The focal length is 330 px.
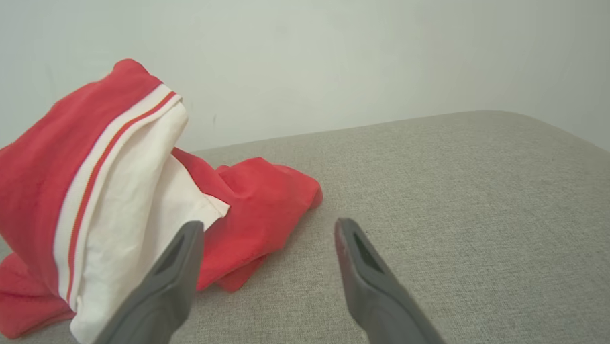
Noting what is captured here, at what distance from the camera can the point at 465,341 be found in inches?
6.95

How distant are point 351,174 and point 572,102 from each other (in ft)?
1.965

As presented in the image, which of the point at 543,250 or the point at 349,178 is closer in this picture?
the point at 543,250

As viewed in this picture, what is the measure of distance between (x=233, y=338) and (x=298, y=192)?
0.386 feet

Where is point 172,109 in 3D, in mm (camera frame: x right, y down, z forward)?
(-89, -42, 224)

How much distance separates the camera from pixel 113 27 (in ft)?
1.922

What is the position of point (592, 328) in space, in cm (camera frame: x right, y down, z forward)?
(16.1, 8.7, 17.8)

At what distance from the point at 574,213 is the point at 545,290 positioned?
0.096m

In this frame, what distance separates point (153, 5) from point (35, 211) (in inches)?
20.50

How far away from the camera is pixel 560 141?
0.394 metres

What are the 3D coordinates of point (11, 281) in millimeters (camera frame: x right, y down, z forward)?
(-195, 71, 192)

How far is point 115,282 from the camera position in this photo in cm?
17.3

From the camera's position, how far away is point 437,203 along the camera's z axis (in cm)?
28.7

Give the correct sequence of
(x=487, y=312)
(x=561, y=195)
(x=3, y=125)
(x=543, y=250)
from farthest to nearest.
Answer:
1. (x=3, y=125)
2. (x=561, y=195)
3. (x=543, y=250)
4. (x=487, y=312)

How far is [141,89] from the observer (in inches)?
8.79

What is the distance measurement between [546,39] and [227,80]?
1.899 ft

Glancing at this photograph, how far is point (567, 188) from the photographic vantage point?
296mm

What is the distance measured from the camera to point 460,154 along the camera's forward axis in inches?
14.58

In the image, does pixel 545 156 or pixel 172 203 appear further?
pixel 545 156

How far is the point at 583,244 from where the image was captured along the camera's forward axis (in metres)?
0.233

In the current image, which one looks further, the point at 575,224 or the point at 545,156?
the point at 545,156

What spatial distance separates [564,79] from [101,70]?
0.862 metres

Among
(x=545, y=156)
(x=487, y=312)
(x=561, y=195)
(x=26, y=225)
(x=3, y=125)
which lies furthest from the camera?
(x=3, y=125)
